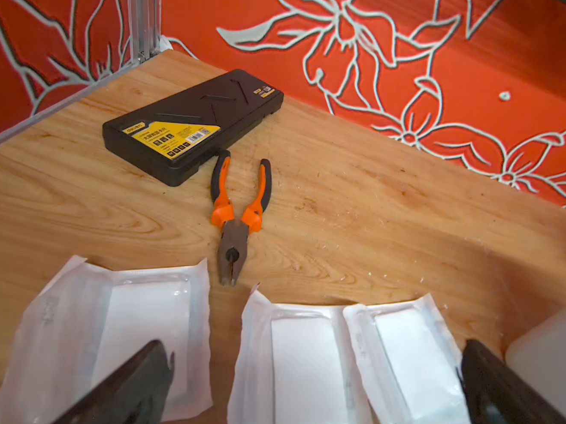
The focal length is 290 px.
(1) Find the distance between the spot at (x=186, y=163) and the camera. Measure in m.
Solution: 0.296 m.
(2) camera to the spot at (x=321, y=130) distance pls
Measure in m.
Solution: 0.456 m.
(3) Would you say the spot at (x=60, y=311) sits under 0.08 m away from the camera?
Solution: No.
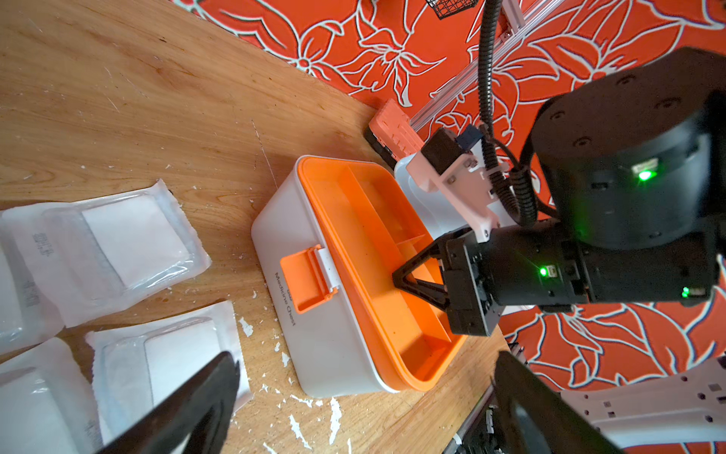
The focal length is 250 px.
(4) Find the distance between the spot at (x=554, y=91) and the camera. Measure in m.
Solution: 0.654 m.
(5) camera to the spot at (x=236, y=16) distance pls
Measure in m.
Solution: 0.463 m.
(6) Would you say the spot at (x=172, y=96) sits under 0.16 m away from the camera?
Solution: No.
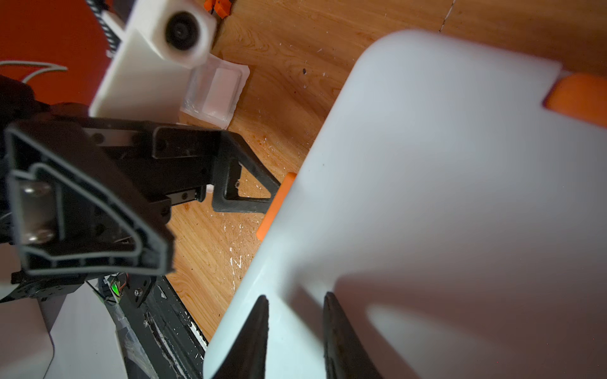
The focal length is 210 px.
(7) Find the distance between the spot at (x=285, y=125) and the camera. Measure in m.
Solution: 0.291 m.
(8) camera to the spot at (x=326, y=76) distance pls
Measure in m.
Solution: 0.273 m.
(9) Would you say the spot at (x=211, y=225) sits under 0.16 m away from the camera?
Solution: No.
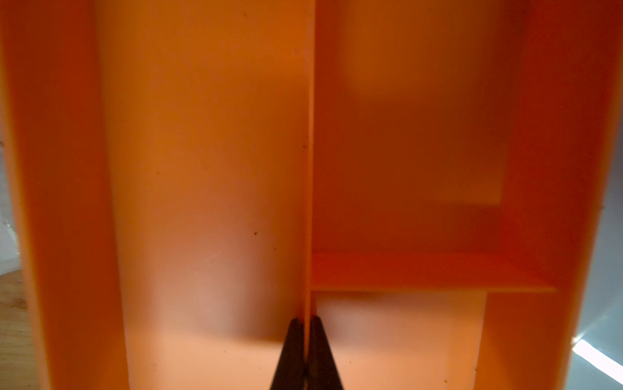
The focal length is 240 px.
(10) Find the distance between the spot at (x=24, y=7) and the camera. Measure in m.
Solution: 0.063 m.
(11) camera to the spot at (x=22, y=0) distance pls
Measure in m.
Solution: 0.063 m.
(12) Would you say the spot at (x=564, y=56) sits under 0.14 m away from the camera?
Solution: Yes.
